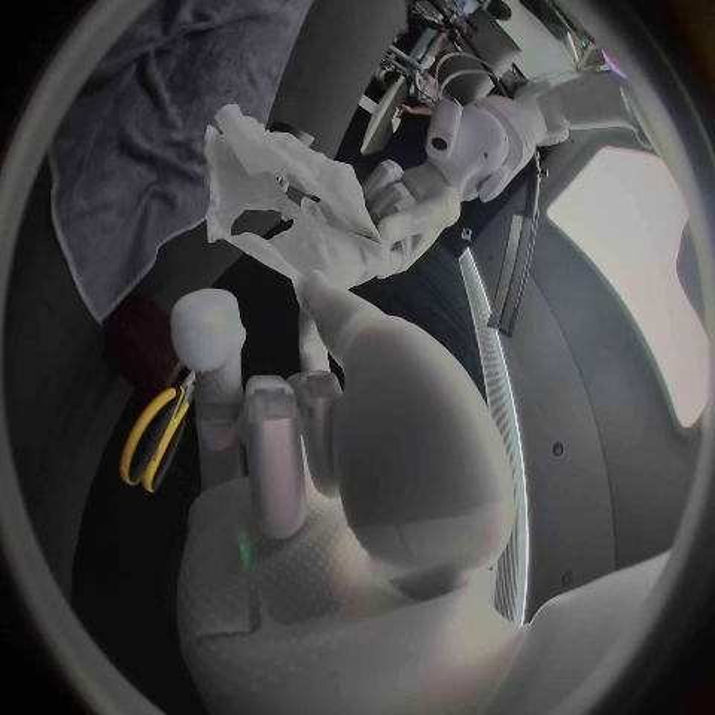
Between pixel <201, 166> and pixel <234, 256>, the nearer to the camera turns out to be pixel <201, 166>.
The scene depth at pixel <315, 140> is 36.1 cm.
The scene depth at pixel <195, 222> is 20.1 cm.
